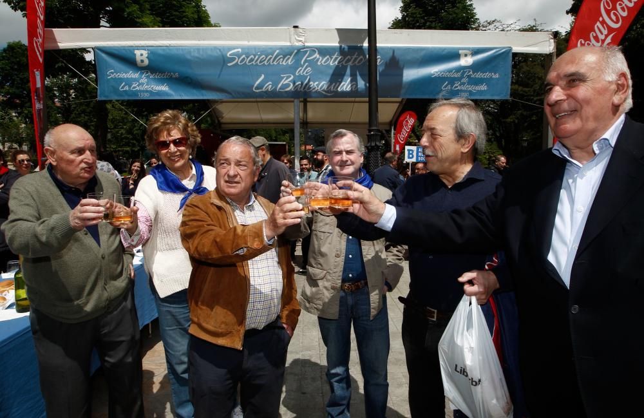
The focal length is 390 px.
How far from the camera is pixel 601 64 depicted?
1479 mm

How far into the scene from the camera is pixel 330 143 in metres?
2.73

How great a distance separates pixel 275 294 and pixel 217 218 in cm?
53

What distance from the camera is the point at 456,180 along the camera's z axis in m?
2.28

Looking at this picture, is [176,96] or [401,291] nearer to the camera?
[176,96]

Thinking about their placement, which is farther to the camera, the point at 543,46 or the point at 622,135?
the point at 543,46

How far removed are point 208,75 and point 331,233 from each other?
2.70m

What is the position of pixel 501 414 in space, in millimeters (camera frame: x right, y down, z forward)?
(814, 929, 1767)

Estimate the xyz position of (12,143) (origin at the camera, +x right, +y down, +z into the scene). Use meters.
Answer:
(-49.13, -10.33, 62.03)

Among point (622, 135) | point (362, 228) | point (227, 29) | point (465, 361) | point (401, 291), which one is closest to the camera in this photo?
point (622, 135)

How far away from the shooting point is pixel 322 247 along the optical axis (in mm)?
2609

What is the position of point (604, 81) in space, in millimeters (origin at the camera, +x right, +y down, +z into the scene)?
(1064, -480, 1472)

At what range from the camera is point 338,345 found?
8.74ft

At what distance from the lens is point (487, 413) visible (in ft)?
5.78

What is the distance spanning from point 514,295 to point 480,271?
295 mm

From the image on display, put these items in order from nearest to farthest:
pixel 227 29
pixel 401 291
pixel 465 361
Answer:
pixel 465 361 < pixel 227 29 < pixel 401 291

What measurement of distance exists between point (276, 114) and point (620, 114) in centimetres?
826

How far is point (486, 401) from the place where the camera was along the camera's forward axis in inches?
69.0

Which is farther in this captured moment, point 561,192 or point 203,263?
point 203,263

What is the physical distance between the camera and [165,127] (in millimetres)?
2768

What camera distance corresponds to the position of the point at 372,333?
2623mm

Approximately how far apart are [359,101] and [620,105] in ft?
22.8

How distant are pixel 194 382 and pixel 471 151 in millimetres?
1990
